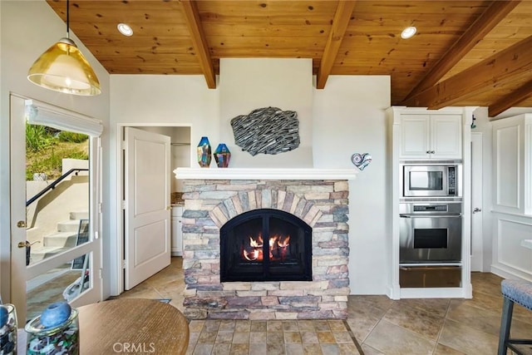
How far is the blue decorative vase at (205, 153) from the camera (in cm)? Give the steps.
Edge pixels: (204, 136), (204, 167)
Physical size ≈ 33.5 cm
Size in the image = 167 - 136 = 31 px
Focal length ≈ 240 px
Distance = focal length × physical size / size in the image = 240 × 33.5 / 31 = 259.4 cm
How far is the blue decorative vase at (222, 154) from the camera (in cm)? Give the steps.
Edge pixels: (222, 143), (222, 167)
Physical size ≈ 25.9 cm
Size in the image = 167 - 143 = 24 px
Distance = focal length × physical size / size in the image = 240 × 25.9 / 24 = 259.0 cm
